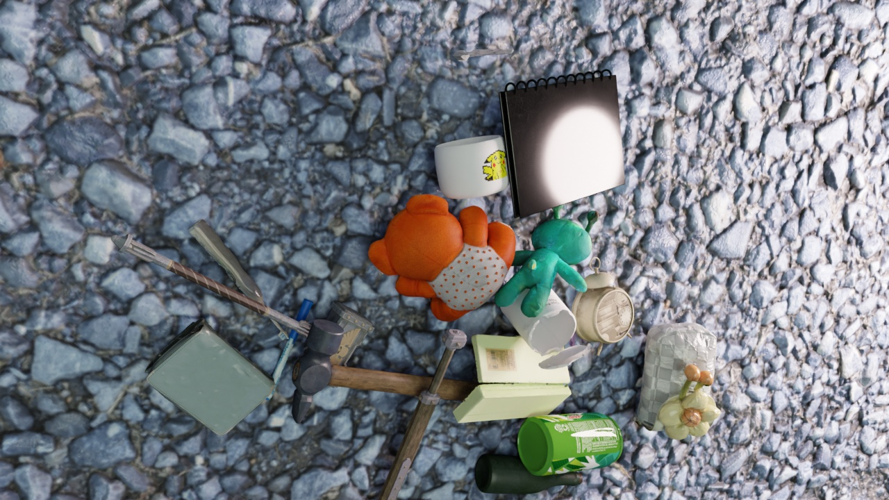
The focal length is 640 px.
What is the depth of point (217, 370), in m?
0.76
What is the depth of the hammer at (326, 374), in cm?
85.3
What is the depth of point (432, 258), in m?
0.79
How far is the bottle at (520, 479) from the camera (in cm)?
96.7
